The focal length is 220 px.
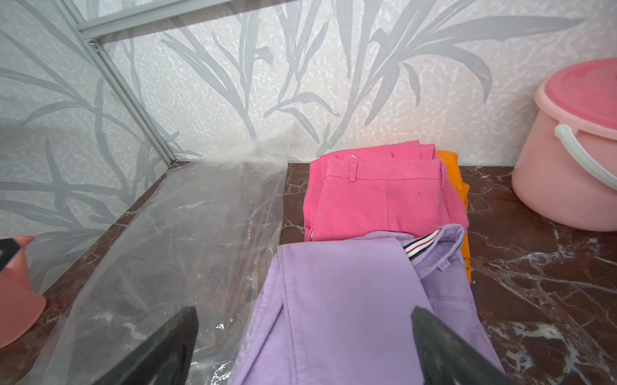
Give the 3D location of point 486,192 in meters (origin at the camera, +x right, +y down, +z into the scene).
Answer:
(0.384, -0.002, 0.450)

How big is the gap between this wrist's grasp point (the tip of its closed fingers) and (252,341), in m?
0.168

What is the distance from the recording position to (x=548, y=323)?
0.289 meters

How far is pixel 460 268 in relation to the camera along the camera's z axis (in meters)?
0.253

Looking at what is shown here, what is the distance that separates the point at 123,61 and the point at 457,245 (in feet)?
2.897

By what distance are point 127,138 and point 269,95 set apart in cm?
50.9

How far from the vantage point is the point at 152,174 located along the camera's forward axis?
2.603 ft

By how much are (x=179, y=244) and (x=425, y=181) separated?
53.3 centimetres

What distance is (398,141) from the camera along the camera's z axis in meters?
0.557

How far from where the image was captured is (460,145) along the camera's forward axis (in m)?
0.520

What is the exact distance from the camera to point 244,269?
43.4cm

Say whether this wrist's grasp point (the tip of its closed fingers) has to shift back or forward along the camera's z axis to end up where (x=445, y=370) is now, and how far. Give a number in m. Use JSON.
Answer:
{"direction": "back", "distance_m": 0.020}

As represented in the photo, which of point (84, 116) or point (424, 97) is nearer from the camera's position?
point (424, 97)

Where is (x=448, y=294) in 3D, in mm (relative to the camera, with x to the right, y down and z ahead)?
(165, 105, 243)

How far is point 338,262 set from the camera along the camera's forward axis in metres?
0.263

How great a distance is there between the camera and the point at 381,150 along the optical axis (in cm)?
42.7

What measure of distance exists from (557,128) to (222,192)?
2.170ft

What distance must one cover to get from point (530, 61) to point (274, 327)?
58.9 cm

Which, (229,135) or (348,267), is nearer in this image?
(348,267)

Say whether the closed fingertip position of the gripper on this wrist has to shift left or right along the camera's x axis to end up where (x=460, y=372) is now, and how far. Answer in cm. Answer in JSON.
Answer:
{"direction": "right", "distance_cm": 4.8}

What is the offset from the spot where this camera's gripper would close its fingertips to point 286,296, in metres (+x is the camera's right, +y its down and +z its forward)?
(-0.018, 0.059, 0.153)

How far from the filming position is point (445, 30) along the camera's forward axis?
1.304ft

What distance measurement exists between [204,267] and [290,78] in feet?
1.479

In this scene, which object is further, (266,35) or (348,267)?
(266,35)

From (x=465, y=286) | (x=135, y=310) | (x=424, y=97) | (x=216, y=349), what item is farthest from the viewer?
(x=424, y=97)

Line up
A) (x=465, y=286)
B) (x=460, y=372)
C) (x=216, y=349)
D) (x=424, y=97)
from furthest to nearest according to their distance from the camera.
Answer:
(x=424, y=97), (x=216, y=349), (x=465, y=286), (x=460, y=372)

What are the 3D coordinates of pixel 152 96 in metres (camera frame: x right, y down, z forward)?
(-0.468, -0.284, 0.679)
